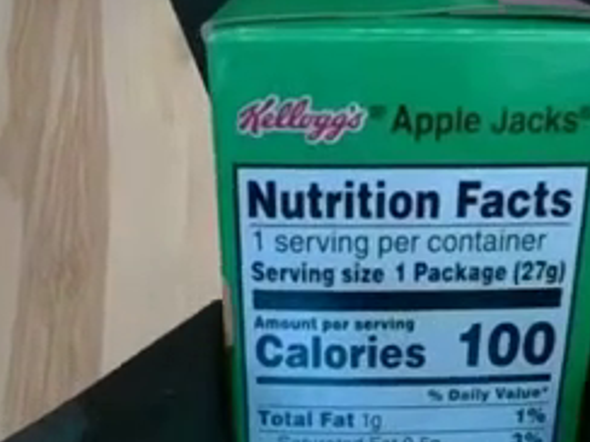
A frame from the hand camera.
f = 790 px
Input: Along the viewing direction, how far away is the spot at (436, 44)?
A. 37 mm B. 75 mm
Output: B.
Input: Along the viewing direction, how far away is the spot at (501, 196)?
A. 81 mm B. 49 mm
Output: A.
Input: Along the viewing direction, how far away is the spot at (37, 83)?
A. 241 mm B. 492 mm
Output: B.
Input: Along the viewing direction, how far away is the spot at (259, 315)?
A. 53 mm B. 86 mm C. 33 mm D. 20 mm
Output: B.
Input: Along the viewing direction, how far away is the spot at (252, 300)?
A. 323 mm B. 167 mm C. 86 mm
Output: C.
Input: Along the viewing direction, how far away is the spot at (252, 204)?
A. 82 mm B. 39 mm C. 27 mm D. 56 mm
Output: A.
